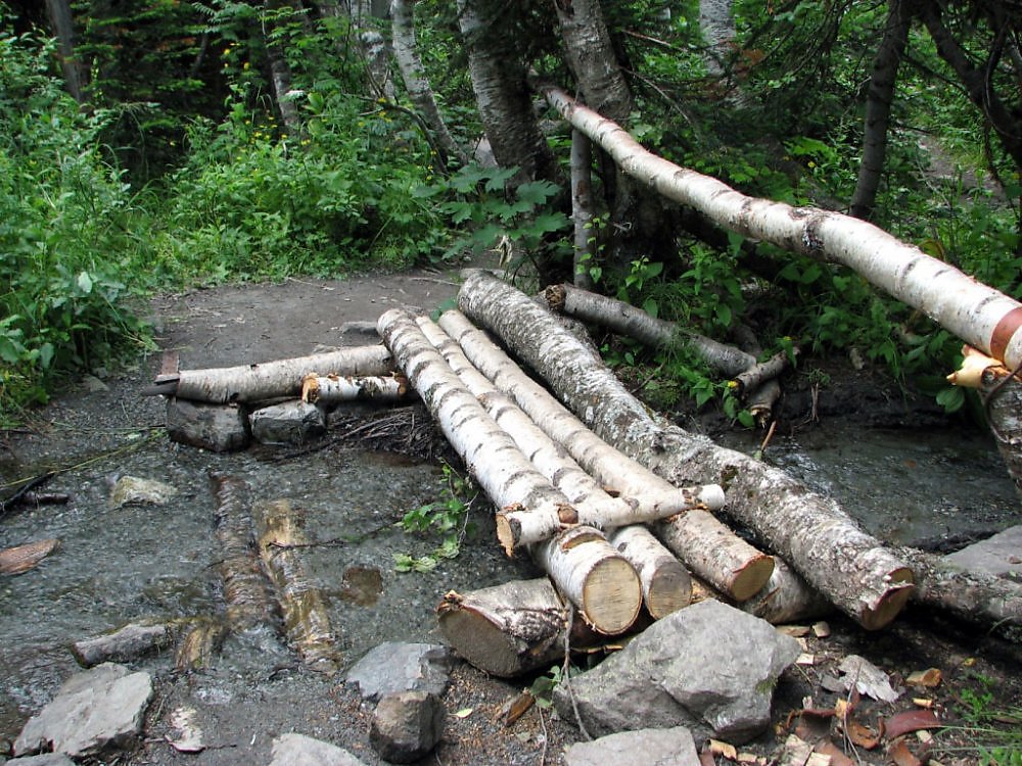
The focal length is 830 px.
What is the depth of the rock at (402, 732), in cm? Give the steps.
Endpoints: (369, 726), (443, 726)
Actual size ≈ 24.3 cm
Apparent size = 443 − 369 = 74 px
Depth = focal length × actual size ÷ apparent size = 830 × 24.3 ÷ 74 = 272.6 cm
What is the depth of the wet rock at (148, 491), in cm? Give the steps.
Endpoints: (111, 493), (177, 489)
Actual size ≈ 36.0 cm
Apparent size = √((177 − 111)² + (493 − 489)²) = 66 px
Depth = focal length × actual size ÷ apparent size = 830 × 36.0 ÷ 66 = 452.7 cm
